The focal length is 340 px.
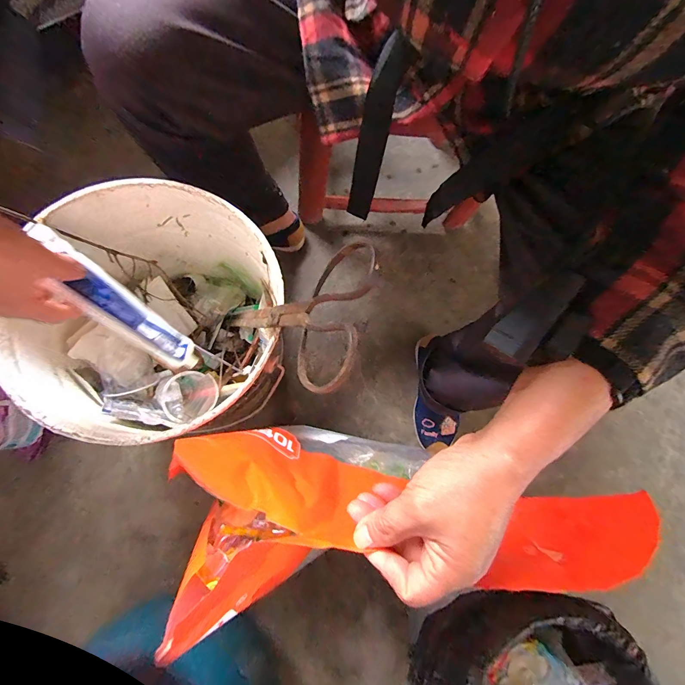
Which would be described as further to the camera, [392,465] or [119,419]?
[392,465]

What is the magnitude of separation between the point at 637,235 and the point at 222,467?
36.3 centimetres

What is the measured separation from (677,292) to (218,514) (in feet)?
1.505

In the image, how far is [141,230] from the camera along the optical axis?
18.45 inches

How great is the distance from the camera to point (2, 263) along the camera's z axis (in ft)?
0.840

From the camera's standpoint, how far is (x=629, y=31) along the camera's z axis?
152 millimetres

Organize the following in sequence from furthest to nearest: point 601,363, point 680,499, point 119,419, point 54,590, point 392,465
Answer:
point 680,499 > point 54,590 > point 392,465 > point 119,419 > point 601,363

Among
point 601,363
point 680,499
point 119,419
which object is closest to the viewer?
point 601,363

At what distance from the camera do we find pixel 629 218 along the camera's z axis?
0.233 meters

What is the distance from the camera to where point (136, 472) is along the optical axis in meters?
0.618

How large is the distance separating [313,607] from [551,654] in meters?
0.371

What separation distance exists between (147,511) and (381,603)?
18.00 inches

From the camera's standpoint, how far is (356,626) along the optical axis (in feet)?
1.969

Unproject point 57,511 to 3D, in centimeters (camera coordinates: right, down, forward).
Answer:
(-49.3, 29.3, 58.2)

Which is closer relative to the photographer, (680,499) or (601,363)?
(601,363)

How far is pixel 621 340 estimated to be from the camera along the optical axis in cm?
20.9

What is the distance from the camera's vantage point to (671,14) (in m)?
0.141

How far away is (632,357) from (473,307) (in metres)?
0.603

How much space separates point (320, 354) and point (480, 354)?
34.2 centimetres

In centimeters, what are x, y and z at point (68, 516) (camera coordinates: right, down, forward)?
(-47.4, 30.2, 58.2)

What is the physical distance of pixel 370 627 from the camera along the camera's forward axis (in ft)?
1.980

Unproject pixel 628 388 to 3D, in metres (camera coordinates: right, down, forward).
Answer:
(0.180, 0.029, 0.211)

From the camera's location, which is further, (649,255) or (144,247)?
(144,247)
